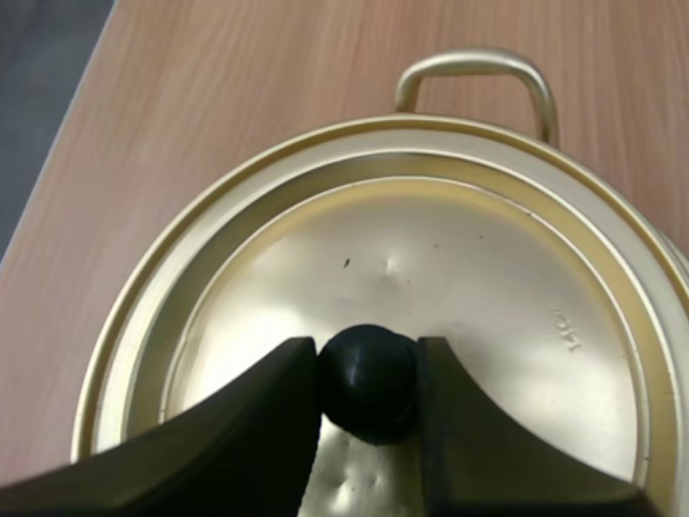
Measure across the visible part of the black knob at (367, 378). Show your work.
Real size ≈ 2.7 cm
Opposite edges: (367, 324), (367, 442)
Size in pixels = 442 - 324 = 118 px
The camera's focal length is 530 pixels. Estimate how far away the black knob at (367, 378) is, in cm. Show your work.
Distance = focal length * real size / size in pixels = 530 * 2.7 / 118 = 12.1 cm
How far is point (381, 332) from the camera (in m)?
0.12
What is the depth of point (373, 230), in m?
0.16
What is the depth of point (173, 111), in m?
0.29
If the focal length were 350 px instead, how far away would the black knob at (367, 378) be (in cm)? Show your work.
Distance = focal length * real size / size in pixels = 350 * 2.7 / 118 = 8.0 cm
